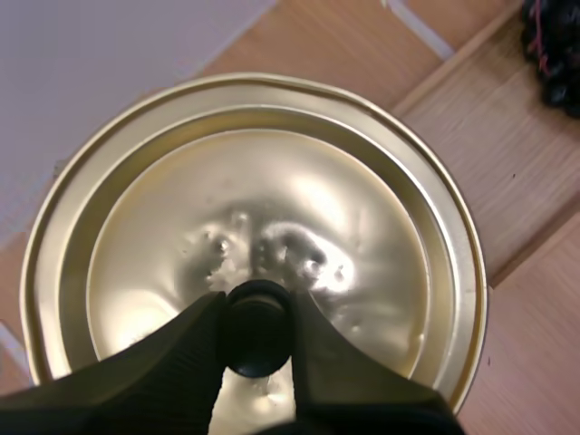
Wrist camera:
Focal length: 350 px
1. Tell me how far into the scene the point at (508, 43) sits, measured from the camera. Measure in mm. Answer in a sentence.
Seen from the camera, the point at (508, 43) lies at a depth of 295 millimeters.
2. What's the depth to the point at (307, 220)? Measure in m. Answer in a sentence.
From the viewpoint of this photo, the point at (307, 220) is 0.172 meters away.
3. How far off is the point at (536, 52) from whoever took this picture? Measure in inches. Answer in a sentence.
The camera is separated from the point at (536, 52) by 10.8 inches.
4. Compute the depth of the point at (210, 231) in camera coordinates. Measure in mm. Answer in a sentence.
From the viewpoint of this photo, the point at (210, 231) is 173 millimeters away.
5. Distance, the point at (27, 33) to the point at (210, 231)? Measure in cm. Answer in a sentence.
Between the point at (27, 33) and the point at (210, 231), the distance is 31.6 centimeters.
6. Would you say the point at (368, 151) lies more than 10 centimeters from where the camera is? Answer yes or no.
yes
